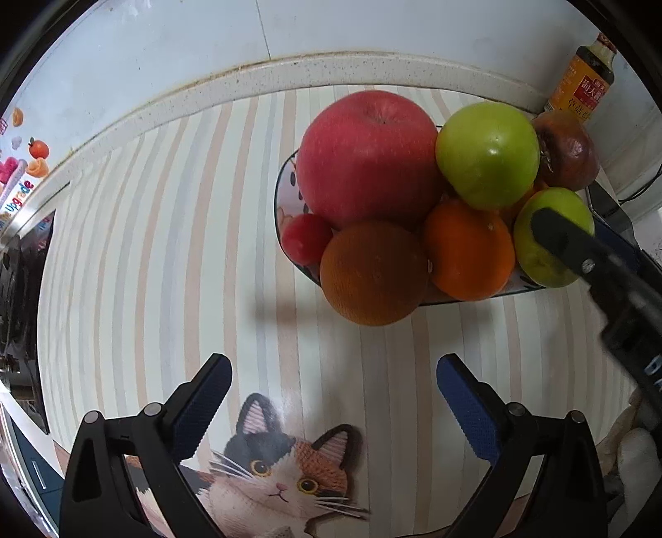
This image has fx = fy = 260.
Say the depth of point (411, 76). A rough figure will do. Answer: about 223 mm
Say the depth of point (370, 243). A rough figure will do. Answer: about 110 mm
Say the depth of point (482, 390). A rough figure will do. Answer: about 74 mm
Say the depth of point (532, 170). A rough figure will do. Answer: about 82 mm
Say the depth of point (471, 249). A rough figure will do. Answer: about 115 mm
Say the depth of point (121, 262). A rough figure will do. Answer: about 197 mm
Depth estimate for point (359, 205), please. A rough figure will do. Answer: about 125 mm
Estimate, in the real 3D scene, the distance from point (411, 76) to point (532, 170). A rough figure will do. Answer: about 243 mm
